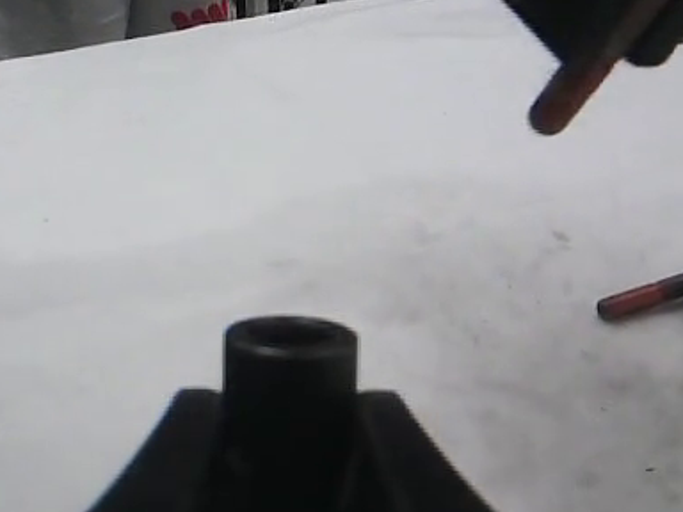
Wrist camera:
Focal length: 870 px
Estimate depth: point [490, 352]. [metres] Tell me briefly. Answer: In camera coordinates, point [490, 352] has a depth of 0.363 m.
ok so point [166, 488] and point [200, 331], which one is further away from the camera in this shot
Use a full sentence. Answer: Checking point [166, 488] against point [200, 331], the farther from the camera turns out to be point [200, 331].
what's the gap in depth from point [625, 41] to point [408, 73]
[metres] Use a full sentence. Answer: Along the viewing axis, point [408, 73] lies beyond point [625, 41] by 0.460 m.
